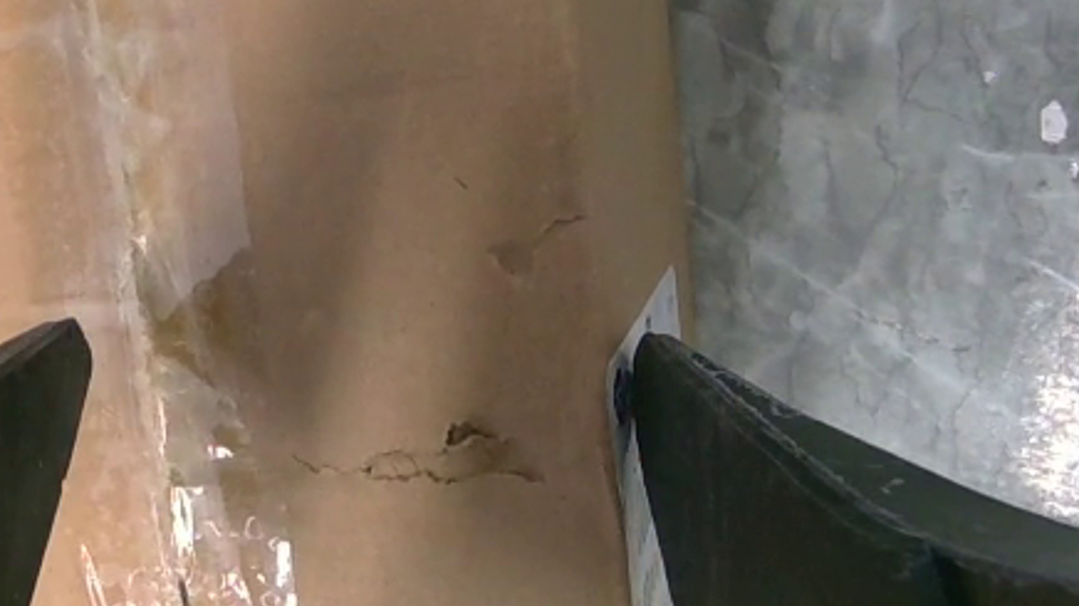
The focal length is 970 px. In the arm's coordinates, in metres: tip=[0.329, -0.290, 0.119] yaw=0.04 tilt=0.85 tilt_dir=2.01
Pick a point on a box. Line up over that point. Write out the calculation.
Box: pixel (246, 55)
Going straight down, the gripper lands at: (359, 350)
Offset right in the image ~ -0.019 m
Offset up in the image ~ 0.046 m
Image right, in the arm's axes = (cos(yaw), sin(yaw)) = (cos(0.04), sin(0.04)) = (0.999, 0.040)
Image up, in the arm's axes = (-sin(yaw), cos(yaw)) = (-0.040, 0.999)
Move = offset right * image right + offset up * image up = -0.019 * (0.999, 0.040) + 0.046 * (-0.040, 0.999) = (-0.021, 0.045) m
New position = tip + move = (0.329, -0.290) + (-0.021, 0.045) = (0.308, -0.245) m
Length of the move = sqrt((-0.021)**2 + 0.045**2) = 0.050 m
Lined up before moving (within 0.02 m)? 0.050 >= 0.02, so no
